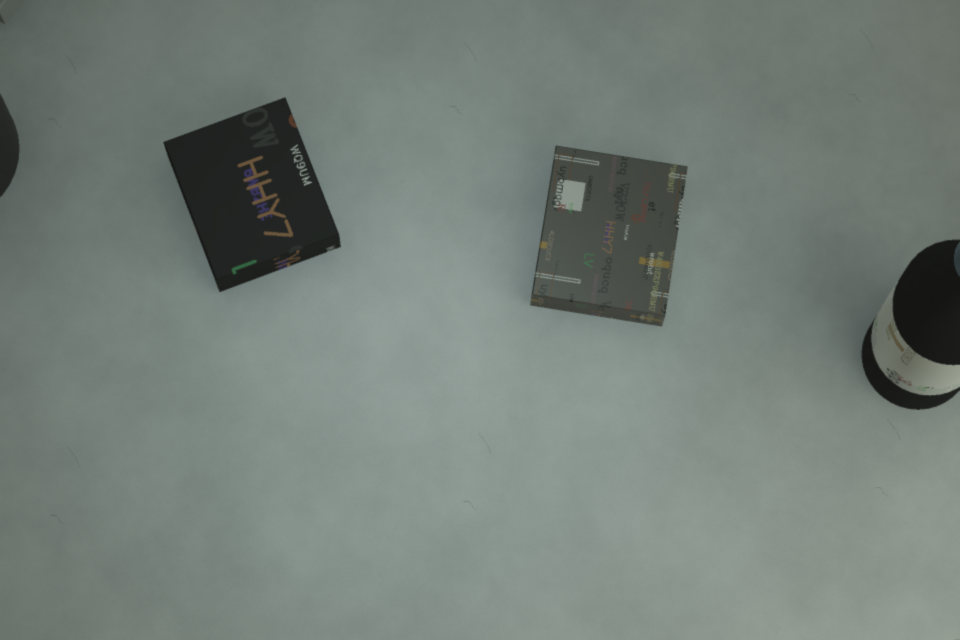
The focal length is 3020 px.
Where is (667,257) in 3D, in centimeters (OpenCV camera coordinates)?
(10.1, -3.4, 163.2)

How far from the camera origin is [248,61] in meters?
1.68

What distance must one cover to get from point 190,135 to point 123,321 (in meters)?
0.11

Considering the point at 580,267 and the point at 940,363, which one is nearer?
the point at 940,363

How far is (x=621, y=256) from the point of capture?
163.2cm

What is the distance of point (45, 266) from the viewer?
5.421 ft

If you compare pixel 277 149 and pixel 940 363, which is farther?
pixel 277 149

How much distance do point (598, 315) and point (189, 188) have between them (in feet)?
0.76

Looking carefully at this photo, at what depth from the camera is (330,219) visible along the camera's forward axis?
163.2 cm

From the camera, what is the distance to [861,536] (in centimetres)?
162.5

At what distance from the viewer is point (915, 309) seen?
4.917ft

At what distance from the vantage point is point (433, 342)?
1.65m

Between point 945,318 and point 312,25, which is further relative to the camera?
point 312,25

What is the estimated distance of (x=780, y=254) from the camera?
1.66 meters

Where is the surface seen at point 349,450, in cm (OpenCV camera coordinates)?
(-7.1, 7.1, 163.2)

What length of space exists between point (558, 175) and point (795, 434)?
0.19 m

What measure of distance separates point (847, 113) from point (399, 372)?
0.949 feet
